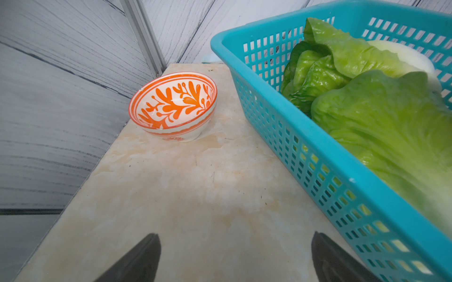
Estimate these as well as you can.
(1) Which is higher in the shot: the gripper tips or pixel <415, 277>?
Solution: the gripper tips
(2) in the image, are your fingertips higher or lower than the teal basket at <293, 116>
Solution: lower
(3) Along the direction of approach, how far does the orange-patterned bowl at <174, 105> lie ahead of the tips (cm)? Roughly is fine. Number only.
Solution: 19
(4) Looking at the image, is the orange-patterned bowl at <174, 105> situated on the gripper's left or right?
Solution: left
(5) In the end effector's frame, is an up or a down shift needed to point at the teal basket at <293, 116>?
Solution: up
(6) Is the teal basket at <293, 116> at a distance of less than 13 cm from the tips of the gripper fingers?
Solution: yes
